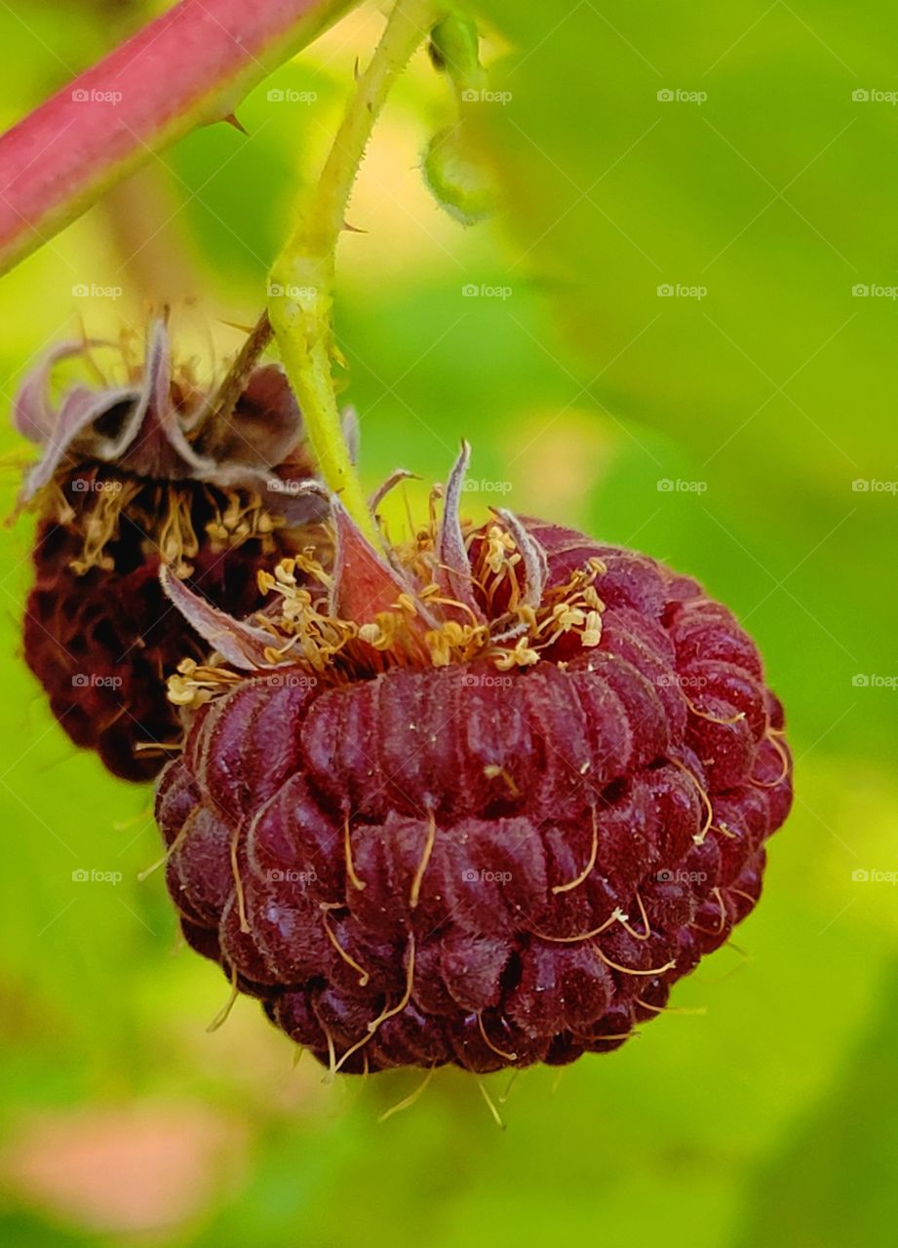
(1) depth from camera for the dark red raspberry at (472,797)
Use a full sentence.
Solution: The z-distance from the camera to the dark red raspberry at (472,797) is 5.3 centimeters.
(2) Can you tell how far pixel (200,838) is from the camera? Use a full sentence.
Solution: The camera sees pixel (200,838) at a depth of 5.7 centimeters.
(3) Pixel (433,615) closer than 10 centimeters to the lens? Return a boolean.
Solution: True
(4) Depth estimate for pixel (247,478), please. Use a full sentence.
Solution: The distance from the camera to pixel (247,478) is 6.7 centimeters.
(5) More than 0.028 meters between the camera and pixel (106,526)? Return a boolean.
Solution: True
